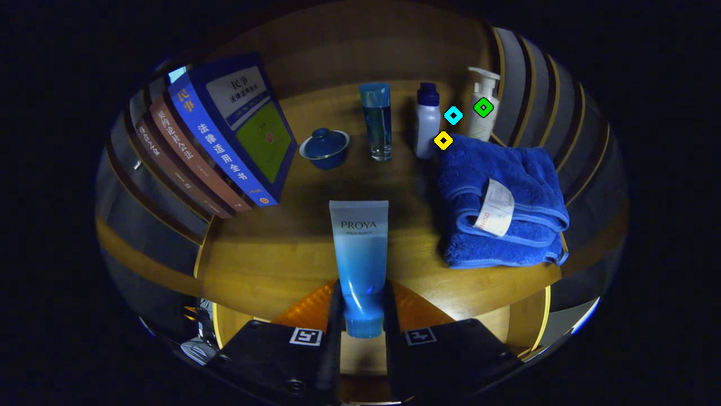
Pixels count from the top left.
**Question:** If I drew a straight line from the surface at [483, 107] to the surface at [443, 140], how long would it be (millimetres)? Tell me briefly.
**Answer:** Roughly 98 millimetres in a straight line.

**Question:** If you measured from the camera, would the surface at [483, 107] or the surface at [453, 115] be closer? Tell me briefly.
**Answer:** The surface at [483, 107] is closer.

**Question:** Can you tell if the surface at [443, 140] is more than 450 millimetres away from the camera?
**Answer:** no

